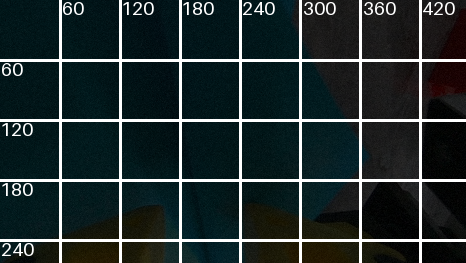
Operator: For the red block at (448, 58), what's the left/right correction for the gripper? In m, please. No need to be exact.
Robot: 0.21 right
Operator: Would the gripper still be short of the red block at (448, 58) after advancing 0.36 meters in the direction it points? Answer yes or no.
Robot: No.
